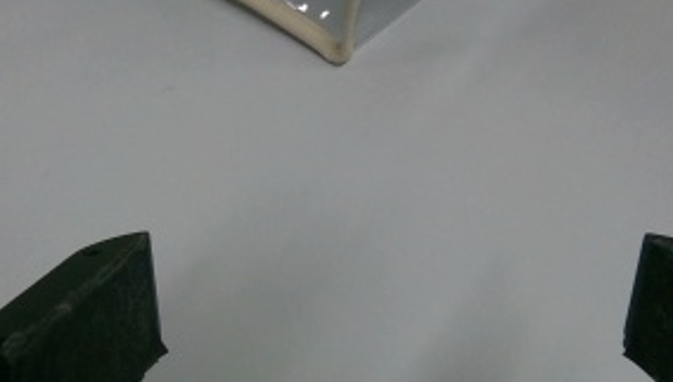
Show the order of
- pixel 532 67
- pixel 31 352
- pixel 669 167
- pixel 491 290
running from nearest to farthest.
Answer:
1. pixel 31 352
2. pixel 491 290
3. pixel 669 167
4. pixel 532 67

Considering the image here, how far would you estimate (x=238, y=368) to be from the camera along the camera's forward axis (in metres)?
0.146

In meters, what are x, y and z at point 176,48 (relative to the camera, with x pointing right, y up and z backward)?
(-0.069, 0.061, -0.225)

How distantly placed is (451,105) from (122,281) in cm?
17.7

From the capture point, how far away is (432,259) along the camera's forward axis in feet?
0.583

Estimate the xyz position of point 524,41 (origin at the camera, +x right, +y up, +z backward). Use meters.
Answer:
(0.096, 0.076, -0.265)

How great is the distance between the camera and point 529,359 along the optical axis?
15.9 centimetres

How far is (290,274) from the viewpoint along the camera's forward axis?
0.548 ft

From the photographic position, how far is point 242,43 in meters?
0.234

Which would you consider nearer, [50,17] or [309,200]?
[309,200]

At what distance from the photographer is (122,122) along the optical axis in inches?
7.73

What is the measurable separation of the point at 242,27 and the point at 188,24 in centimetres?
2.4

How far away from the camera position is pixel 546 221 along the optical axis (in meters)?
0.195

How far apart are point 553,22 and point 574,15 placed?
18 millimetres

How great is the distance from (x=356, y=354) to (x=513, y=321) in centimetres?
5.4

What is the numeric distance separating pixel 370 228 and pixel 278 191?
36 millimetres

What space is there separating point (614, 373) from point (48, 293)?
163 mm

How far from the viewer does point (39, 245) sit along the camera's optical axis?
0.161 metres

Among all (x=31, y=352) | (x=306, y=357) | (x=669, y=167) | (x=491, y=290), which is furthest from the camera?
(x=669, y=167)

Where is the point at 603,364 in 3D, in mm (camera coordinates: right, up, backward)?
(86, -56, -161)

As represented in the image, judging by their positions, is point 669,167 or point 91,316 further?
point 669,167

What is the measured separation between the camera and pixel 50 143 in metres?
0.186

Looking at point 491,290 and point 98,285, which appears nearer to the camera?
point 98,285
